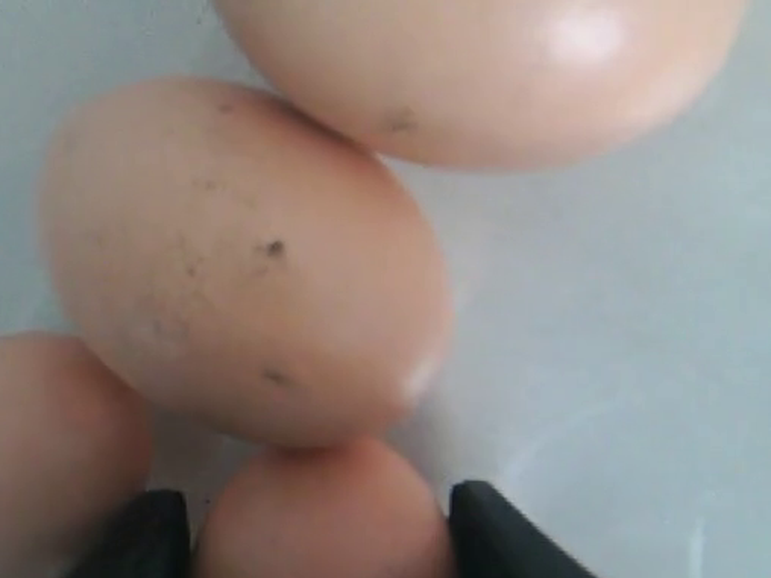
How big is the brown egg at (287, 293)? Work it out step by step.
Actual size ~ 5.7 cm
Edges: (52, 150), (429, 380)
Size in pixels = sqrt((429 - 52)**2 + (380 - 150)**2) = 442 px
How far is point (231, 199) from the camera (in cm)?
8.3
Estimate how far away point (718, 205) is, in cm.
10.6
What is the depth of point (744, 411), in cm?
11.4
